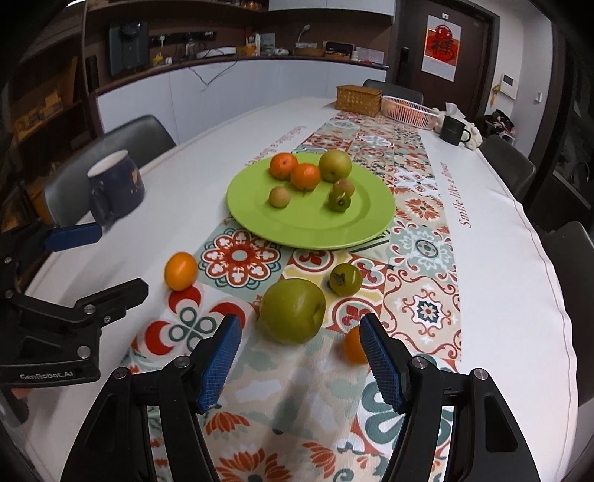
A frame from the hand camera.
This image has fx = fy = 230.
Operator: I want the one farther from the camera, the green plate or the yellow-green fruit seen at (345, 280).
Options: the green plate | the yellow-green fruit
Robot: the green plate
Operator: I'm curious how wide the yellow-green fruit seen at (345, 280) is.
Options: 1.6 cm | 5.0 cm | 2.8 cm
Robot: 2.8 cm
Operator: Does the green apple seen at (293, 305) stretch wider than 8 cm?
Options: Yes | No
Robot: No
